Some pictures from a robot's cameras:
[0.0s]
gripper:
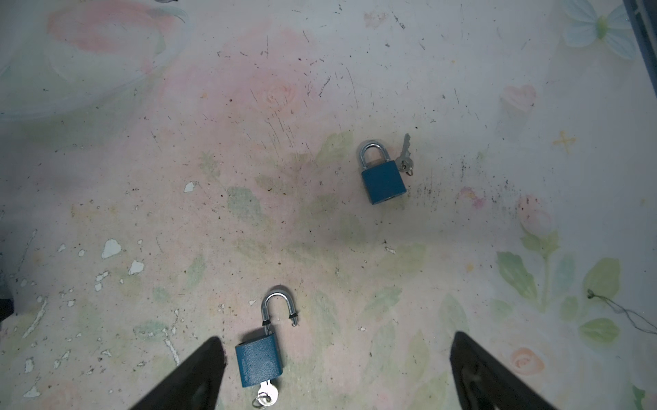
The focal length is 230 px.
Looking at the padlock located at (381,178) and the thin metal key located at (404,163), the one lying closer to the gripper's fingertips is the padlock.
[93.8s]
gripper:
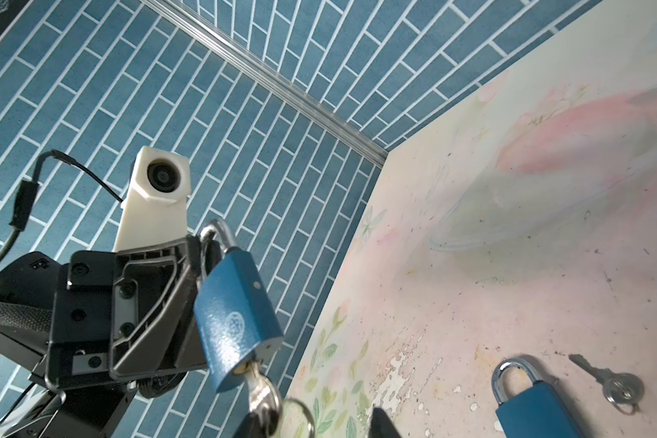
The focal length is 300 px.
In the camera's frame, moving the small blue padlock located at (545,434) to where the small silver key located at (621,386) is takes 3.9 centimeters to the right, 3.5 centimeters up and 1.1 centimeters back.
